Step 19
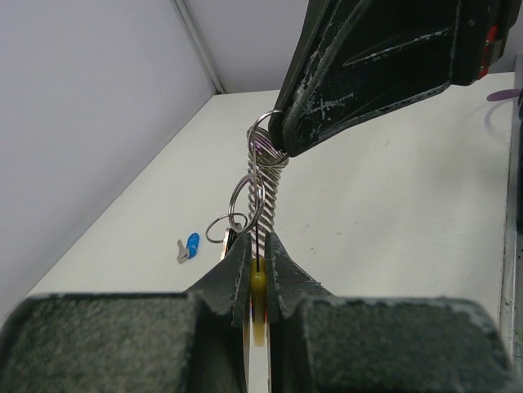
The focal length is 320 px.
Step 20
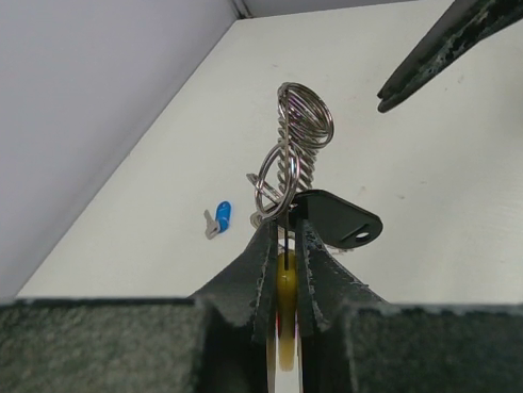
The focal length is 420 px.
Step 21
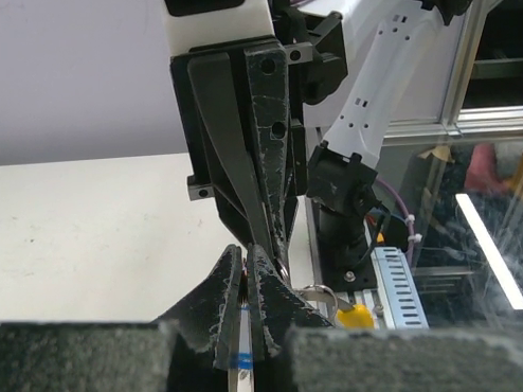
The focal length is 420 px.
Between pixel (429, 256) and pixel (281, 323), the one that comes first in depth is pixel (281, 323).
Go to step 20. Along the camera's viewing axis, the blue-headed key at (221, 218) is 56 centimetres out.
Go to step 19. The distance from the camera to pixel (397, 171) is 48 centimetres.
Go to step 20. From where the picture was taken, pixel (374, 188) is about 49 centimetres away.
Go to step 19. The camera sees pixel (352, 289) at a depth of 38 centimetres.
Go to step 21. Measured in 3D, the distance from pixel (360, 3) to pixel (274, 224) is 26 centimetres.
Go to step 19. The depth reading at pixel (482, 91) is 54 centimetres.
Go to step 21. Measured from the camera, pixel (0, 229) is 67 centimetres away.
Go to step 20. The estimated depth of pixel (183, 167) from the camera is 68 centimetres.
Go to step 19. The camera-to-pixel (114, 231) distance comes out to 63 centimetres.
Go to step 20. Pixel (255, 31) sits 86 centimetres from the camera.
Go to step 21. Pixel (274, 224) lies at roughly 21 centimetres from the camera.
